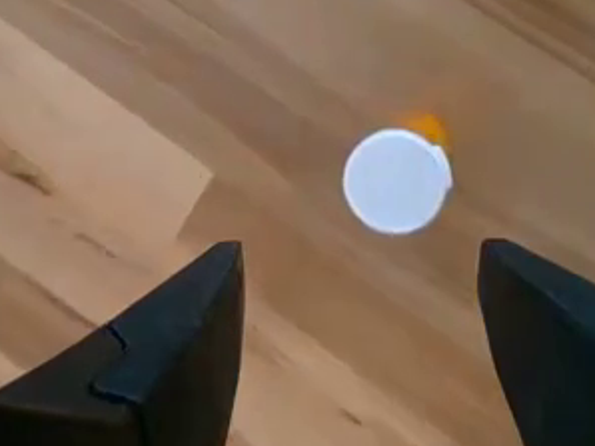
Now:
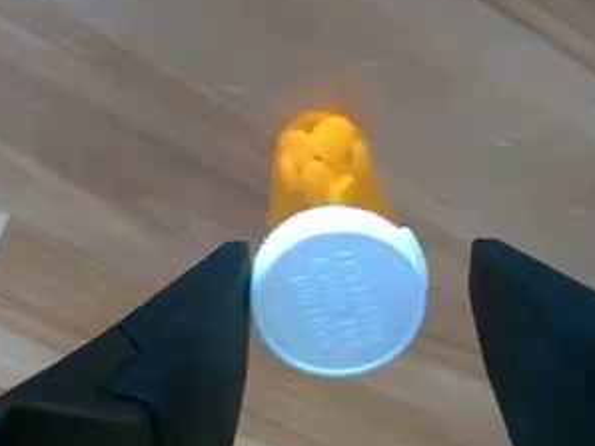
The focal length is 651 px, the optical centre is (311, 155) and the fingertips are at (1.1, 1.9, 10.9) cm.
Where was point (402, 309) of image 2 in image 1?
[428, 195]
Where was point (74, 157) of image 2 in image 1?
[258, 134]
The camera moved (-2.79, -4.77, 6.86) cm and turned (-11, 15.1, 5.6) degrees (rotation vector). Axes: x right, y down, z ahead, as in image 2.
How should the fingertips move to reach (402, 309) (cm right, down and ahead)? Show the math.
In image 1: (428, 195)
Lens distortion: small
Corrected for the turn = (428, 195) rotated by (11, -15.1, -5.6) degrees = (252, 66)
Parallax in y = 66 - 309 = -243 px
Pixels from centre = 66 - 155 = -89 px
Depth = (focal length * move down - pixels from centre * move ahead) / parallax = (651 * (-4.77) - (-89) * 6.86) / (-243) = (-3105.27 - (-610.54)) / (-243) = -2494.73 / (-243) = 10.3 cm
Right of the camera = (x - centre x) * depth / focal length = (402 - 311) * 10.3 / 651 = 1.4 cm
Down from the camera = (y - centre y) * depth / focal length = (309 - 155) * 10.3 / 651 = 2.4 cm
From the fingertips = (right, down, depth) - fingertips = (1.4, 2.4, 10.3) - (1.1, 1.9, 10.9) = (0.3, 0.5, -0.6) cm
Between the fingers? yes
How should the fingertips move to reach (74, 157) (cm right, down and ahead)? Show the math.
In image 1: (258, 134)
Lens distortion: small
Corrected for the turn = (258, 134) rotated by (11, -15.1, -5.6) degrees = (65, 16)
Parallax in y = 16 - 157 = -141 px
Pixels from centre = 16 - 155 = -139 px
Depth = (focal length * move down - pixels from centre * move ahead) / parallax = (651 * (-4.77) - (-139) * 6.86) / (-141) = (-3105.27 - (-953.54)) / (-141) = -2151.73 / (-141) = 15.3 cm
Right of the camera = (x - centre x) * depth / focal length = (74 - 311) * 15.3 / 651 = -5.6 cm
Down from the camera = (y - centre y) * depth / focal length = (157 - 155) * 15.3 / 651 = 0.0 cm
From the fingertips = (right, down, depth) - fingertips = (-5.6, 0.0, 15.3) - (1.1, 1.9, 10.9) = (-6.7, -1.9, 4.4) cm
Between the fingers? no
